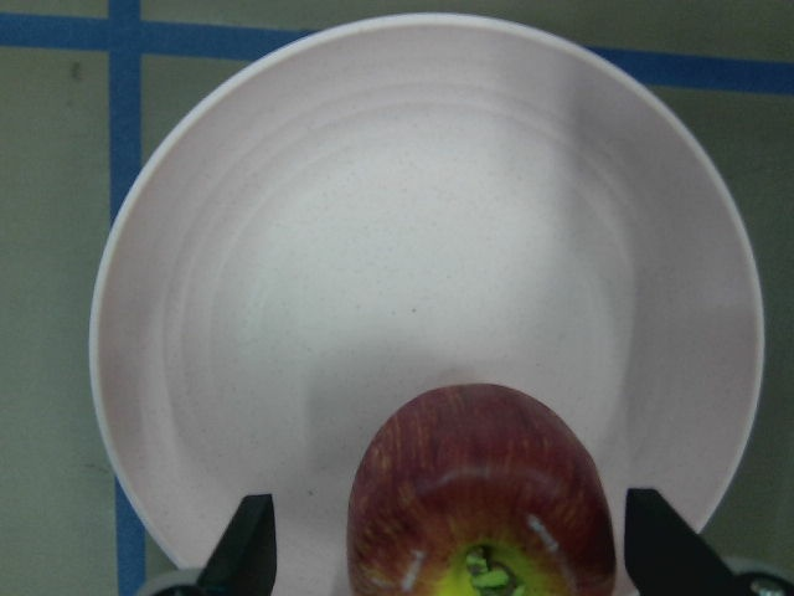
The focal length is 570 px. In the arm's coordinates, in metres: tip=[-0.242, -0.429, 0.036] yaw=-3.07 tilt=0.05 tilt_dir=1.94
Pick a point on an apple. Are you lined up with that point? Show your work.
Apple: pixel (478, 499)
Spot straight below the gripper: (444, 506)
Offset right in the image ~ 0.005 m
Offset up in the image ~ 0.017 m
Image right, in the arm's axes = (cos(yaw), sin(yaw)) = (cos(-3.07), sin(-3.07)) = (-0.997, -0.072)
Image up, in the arm's axes = (-sin(yaw), cos(yaw)) = (0.072, -0.997)
Move = offset right * image right + offset up * image up = 0.005 * (-0.997, -0.072) + 0.017 * (0.072, -0.997) = (-0.004, -0.017) m
New position = tip + move = (-0.242, -0.429) + (-0.004, -0.017) = (-0.246, -0.446) m
Length of the move = sqrt((-0.004)**2 + (-0.017)**2) = 0.017 m
Lined up (within 0.02 m)? 0.017 < 0.02, so yes
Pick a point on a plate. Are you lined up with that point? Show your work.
Plate: pixel (414, 204)
Spot straight below the gripper: (444, 506)
Offset right in the image ~ -0.007 m
Offset up in the image ~ 0.084 m
Image right, in the arm's axes = (cos(yaw), sin(yaw)) = (cos(-3.07), sin(-3.07)) = (-0.997, -0.072)
Image up, in the arm's axes = (-sin(yaw), cos(yaw)) = (0.072, -0.997)
Move = offset right * image right + offset up * image up = -0.007 * (-0.997, -0.072) + 0.084 * (0.072, -0.997) = (0.013, -0.083) m
New position = tip + move = (-0.242, -0.429) + (0.013, -0.083) = (-0.229, -0.512) m
Length of the move = sqrt(0.013**2 + (-0.083)**2) = 0.084 m
Lined up (within 0.02 m)? 0.084 >= 0.02, so no
